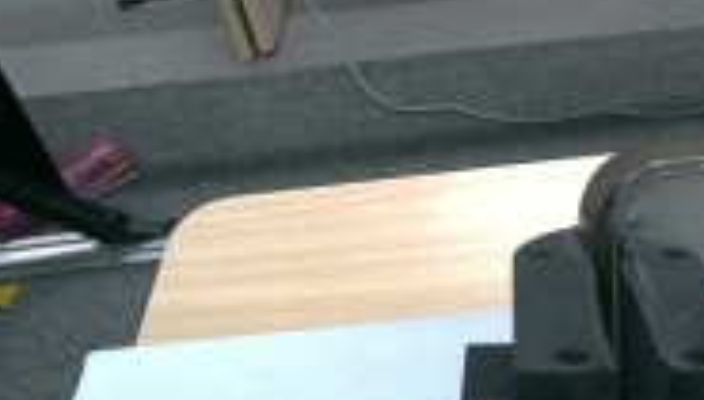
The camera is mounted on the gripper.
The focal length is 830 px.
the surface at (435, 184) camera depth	36.5 cm.
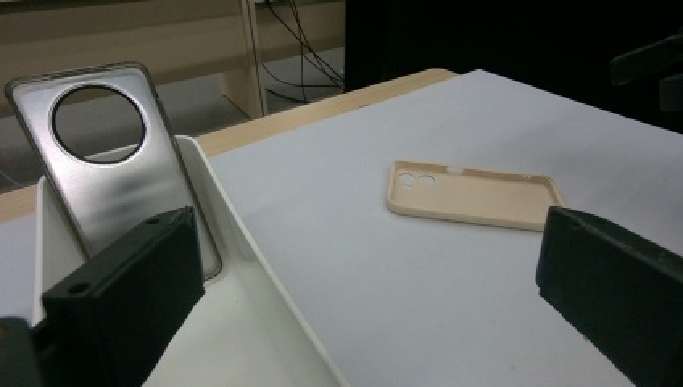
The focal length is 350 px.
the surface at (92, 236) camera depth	23.0 cm.
